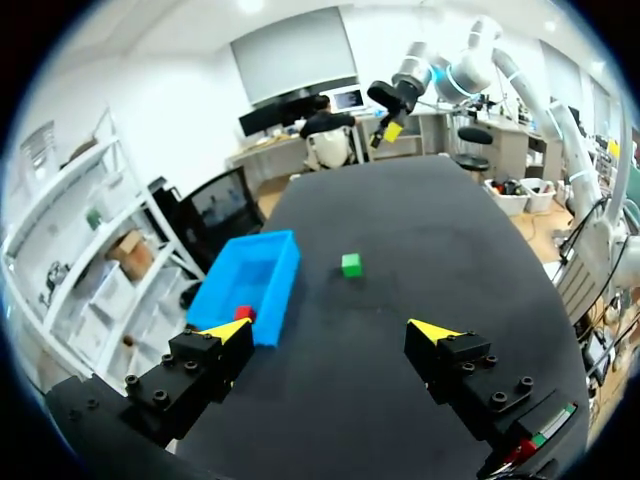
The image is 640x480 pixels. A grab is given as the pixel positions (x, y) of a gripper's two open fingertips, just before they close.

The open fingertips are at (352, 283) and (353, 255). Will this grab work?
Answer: Yes

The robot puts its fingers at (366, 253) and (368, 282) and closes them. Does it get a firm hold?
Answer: No

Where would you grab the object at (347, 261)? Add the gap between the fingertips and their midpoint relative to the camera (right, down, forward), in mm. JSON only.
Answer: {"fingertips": [[339, 270], [366, 267]], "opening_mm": 53, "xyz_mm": [44, 45, 394]}

